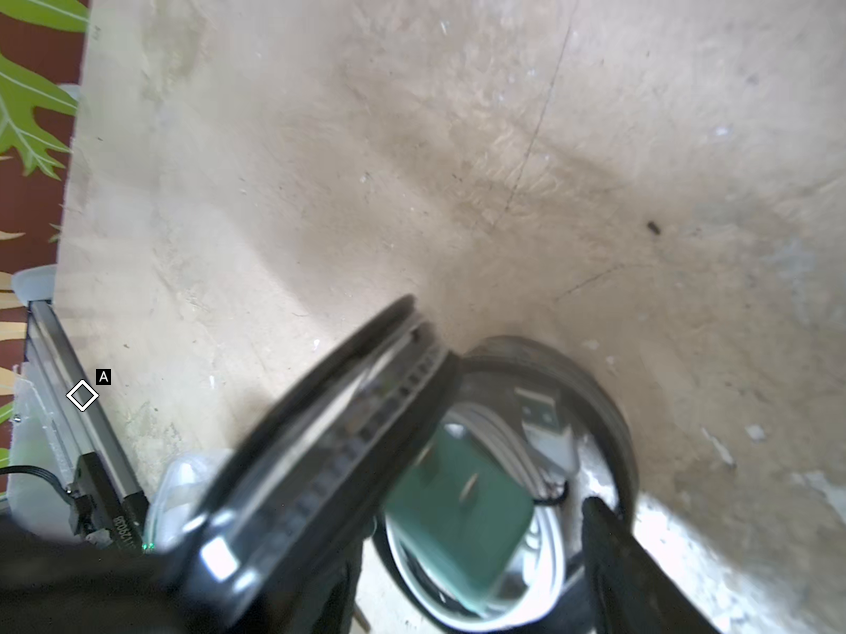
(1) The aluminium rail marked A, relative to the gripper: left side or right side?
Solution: left
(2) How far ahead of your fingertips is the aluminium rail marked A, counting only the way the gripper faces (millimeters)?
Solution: 208 mm
